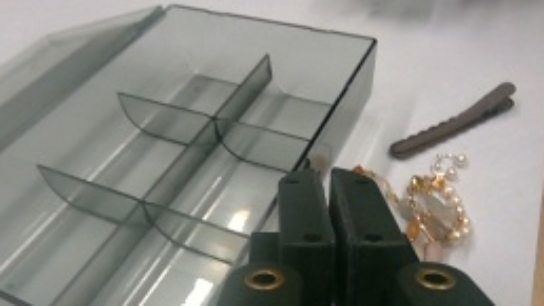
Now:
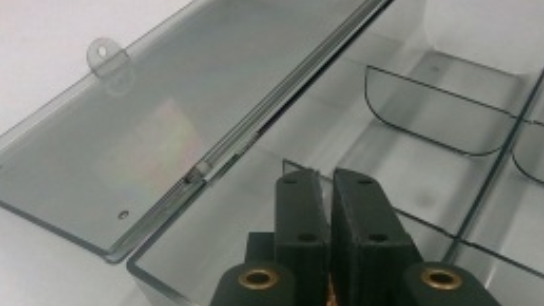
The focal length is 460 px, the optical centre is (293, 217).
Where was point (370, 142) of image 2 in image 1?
[133, 148]
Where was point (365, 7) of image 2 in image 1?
[106, 51]
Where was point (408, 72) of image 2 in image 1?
[176, 94]
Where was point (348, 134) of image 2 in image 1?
[116, 144]
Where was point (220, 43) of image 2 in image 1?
[36, 86]
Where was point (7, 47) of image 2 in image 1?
out of view
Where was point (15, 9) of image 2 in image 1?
out of view
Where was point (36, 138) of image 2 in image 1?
out of view
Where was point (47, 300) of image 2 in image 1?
out of view
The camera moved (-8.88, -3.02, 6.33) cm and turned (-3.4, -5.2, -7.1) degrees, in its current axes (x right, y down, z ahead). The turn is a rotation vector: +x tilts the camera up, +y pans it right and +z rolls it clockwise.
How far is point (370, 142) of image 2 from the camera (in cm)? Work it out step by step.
Match in image 1: (133, 148)
Lens distortion: small
Without the rotation = (133, 148) rotated by (3.4, 5.2, 7.1) degrees = (188, 106)
Parallax in x = 188 − 370 = -182 px
Pixels from centre = 188 − 293 = -105 px
Depth = (focal length × move right − pixels from centre × move ahead) ÷ parallax = (460 × (-8.88) − (-105) × 6.33) ÷ (-182) = (-4084.8 − (-664.65)) ÷ (-182) = -3420.15 ÷ (-182) = 18.8 cm
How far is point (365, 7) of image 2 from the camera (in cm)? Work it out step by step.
Match in image 1: (106, 51)
Lens distortion: small
Without the rotation = (106, 51) rotated by (3.4, 5.2, 7.1) degrees = (172, 6)
Parallax in x = 172 − 365 = -193 px
Pixels from centre = 172 − 293 = -121 px
Depth = (focal length × move right − pixels from centre × move ahead) ÷ parallax = (460 × (-8.88) − (-121) × 6.33) ÷ (-193) = (-4084.8 − (-765.93)) ÷ (-193) = -3318.87 ÷ (-193) = 17.2 cm
